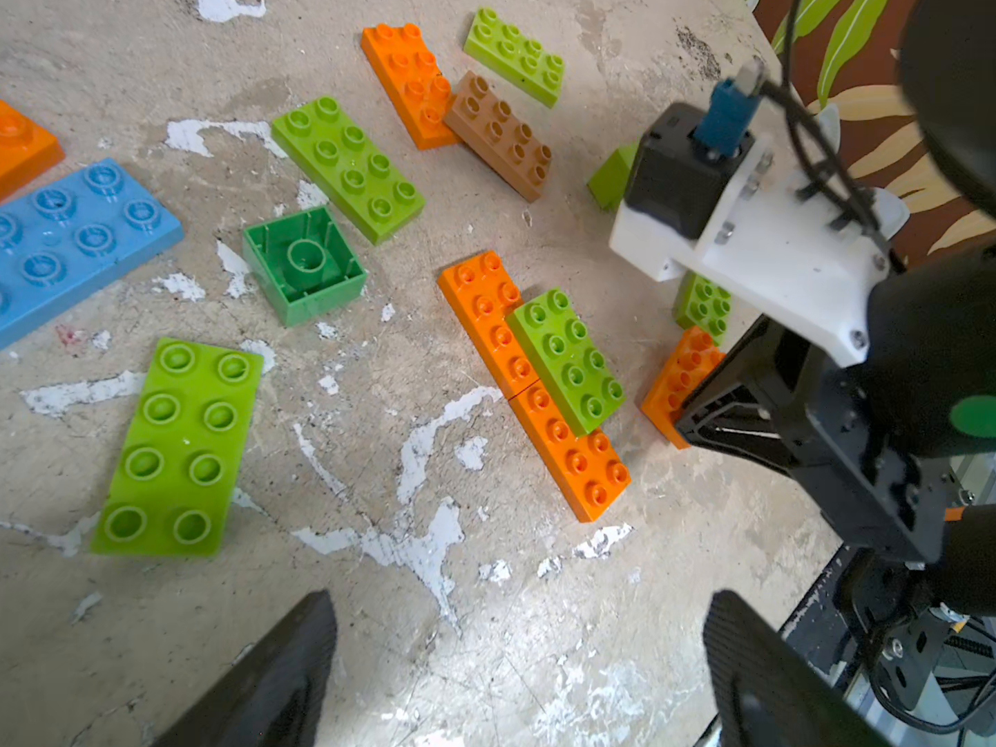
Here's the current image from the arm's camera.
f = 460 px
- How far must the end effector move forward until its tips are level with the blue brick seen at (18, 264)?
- 7.7 centimetres
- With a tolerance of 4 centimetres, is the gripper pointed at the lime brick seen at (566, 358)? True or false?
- true
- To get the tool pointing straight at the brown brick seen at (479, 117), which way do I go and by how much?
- left: 2.4 centimetres / up: 8.3 centimetres
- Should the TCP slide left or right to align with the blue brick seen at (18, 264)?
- left
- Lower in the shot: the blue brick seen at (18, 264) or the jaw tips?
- the jaw tips
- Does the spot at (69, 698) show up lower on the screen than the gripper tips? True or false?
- true
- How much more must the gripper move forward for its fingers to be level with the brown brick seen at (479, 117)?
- 20.4 centimetres
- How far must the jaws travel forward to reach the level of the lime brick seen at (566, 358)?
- 13.4 centimetres
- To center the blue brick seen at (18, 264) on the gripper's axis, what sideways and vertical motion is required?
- left: 15.6 centimetres / up: 4.7 centimetres
